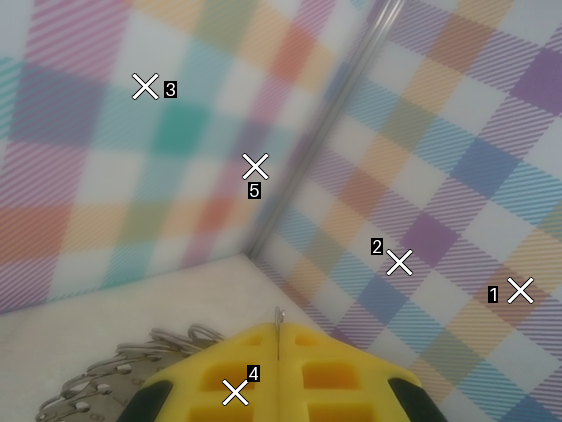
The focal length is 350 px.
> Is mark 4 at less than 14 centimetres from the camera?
yes
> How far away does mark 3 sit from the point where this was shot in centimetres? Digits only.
45
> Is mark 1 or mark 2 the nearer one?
mark 1
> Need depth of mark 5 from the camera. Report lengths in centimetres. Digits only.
75
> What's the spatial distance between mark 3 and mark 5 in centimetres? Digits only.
33
